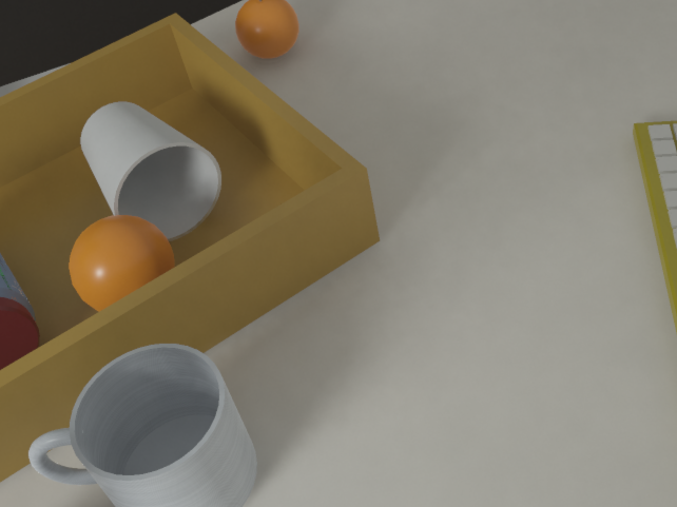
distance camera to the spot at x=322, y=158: 621 mm.
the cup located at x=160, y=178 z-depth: 713 mm.
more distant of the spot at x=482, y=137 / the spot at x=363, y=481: The spot at x=482, y=137.
